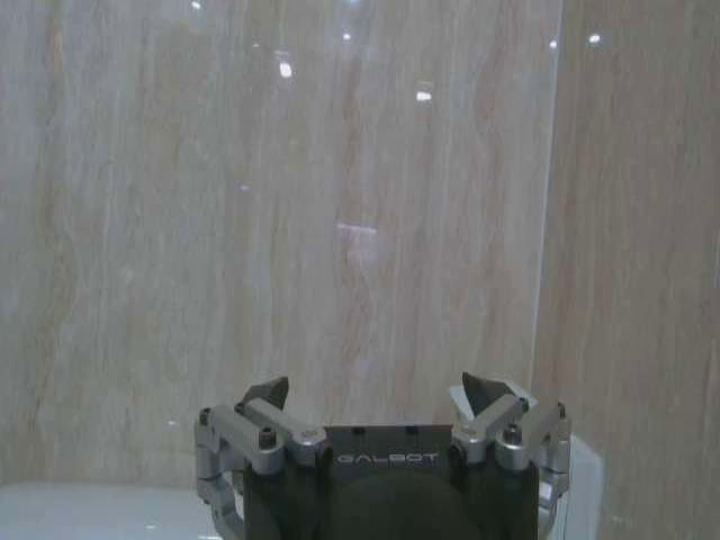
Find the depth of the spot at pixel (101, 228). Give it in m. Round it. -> Roughly 0.48 m.
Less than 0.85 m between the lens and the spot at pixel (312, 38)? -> Yep.
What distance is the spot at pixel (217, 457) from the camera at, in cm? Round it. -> Roughly 15 cm.
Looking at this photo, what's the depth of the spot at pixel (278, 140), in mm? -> Roughly 504 mm.
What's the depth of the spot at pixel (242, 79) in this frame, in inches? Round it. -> Roughly 20 in.
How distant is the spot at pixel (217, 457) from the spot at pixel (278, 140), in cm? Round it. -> Roughly 41 cm.
